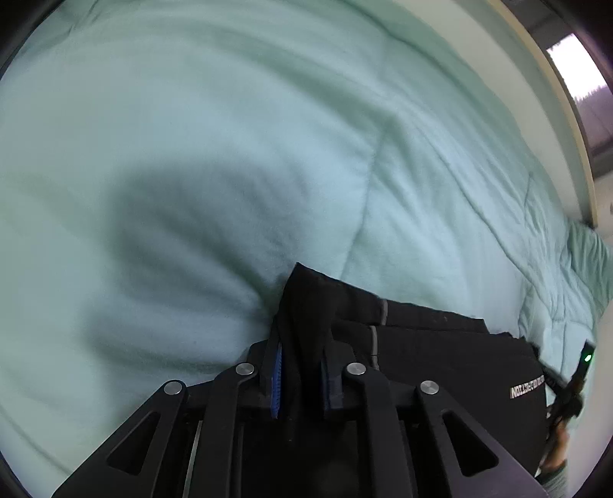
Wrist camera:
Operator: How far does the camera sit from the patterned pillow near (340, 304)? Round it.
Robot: I can't see the patterned pillow here.
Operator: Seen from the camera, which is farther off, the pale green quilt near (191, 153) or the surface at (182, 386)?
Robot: The pale green quilt near (191, 153)
